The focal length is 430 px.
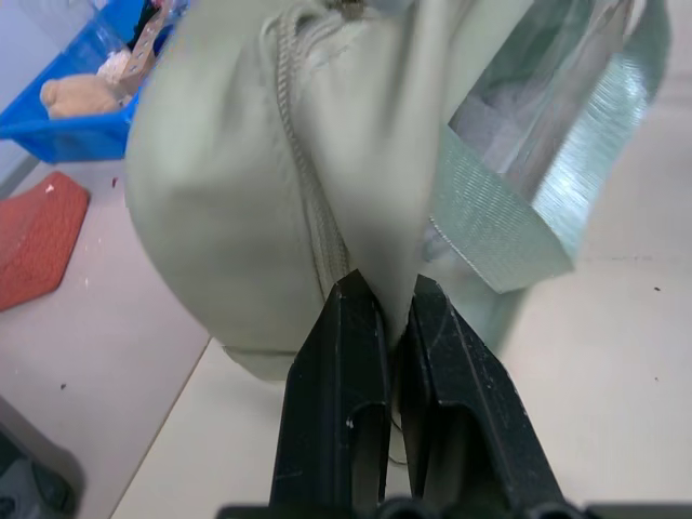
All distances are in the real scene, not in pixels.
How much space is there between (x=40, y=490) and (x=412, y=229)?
0.26 meters

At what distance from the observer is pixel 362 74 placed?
0.249ft

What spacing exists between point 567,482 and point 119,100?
20.73 inches

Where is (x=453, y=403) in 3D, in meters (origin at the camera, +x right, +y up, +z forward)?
(0.015, -0.020, 0.060)

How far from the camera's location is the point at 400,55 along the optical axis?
0.07 meters

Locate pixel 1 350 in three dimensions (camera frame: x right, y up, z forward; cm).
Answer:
(-28.7, -7.3, 35.0)

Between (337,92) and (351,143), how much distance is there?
0.01 meters

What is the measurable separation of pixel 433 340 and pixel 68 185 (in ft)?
1.47

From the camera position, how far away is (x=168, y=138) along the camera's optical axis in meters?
0.09

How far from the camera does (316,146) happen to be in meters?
0.08

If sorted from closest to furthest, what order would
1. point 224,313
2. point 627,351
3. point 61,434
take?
1. point 224,313
2. point 627,351
3. point 61,434

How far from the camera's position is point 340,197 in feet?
0.24

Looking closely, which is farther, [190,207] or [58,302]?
[58,302]

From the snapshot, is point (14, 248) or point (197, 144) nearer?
point (197, 144)

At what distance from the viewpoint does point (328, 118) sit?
2.95 inches

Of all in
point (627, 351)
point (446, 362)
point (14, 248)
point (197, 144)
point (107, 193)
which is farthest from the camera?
point (107, 193)

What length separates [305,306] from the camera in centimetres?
10.7

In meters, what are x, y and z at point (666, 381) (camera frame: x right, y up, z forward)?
(0.133, -0.049, 0.176)

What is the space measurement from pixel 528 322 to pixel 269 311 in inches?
5.78

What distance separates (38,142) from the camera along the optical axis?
459 mm

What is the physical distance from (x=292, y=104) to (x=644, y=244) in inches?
8.07

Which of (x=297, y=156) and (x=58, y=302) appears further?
(x=58, y=302)

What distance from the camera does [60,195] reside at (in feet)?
1.29
